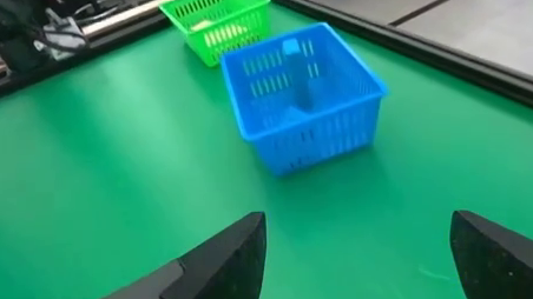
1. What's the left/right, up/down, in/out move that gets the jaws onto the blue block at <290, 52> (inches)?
left 1.4, up 1.1, forward 10.1
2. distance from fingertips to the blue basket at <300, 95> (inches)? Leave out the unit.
10.8
